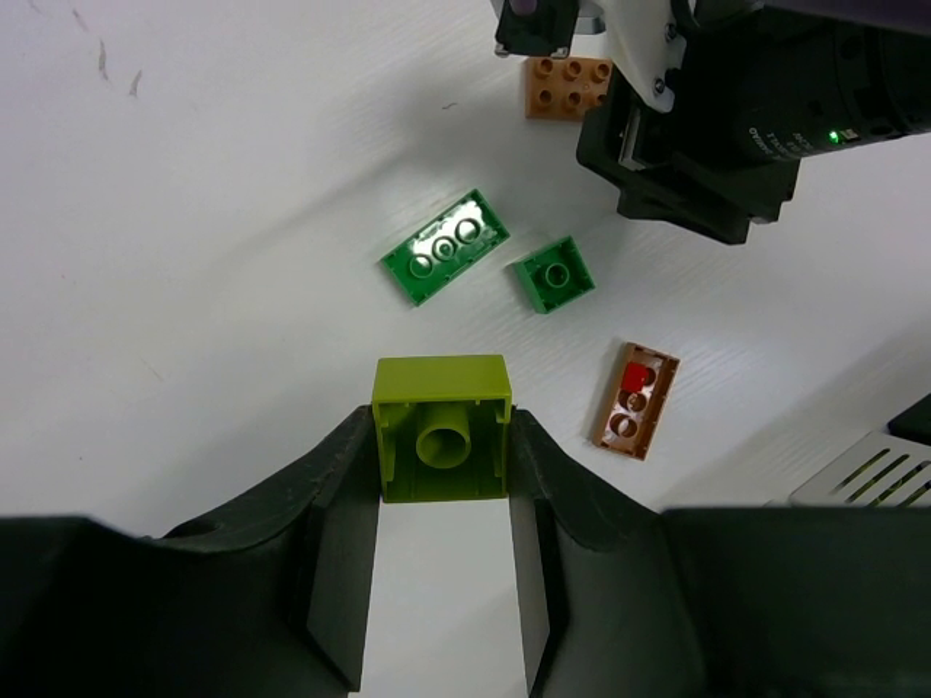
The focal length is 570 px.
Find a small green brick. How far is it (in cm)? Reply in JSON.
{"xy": [554, 277], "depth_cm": 31.3}
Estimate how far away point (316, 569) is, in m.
0.080
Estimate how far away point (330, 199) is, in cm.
30.0
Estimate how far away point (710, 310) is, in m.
0.345
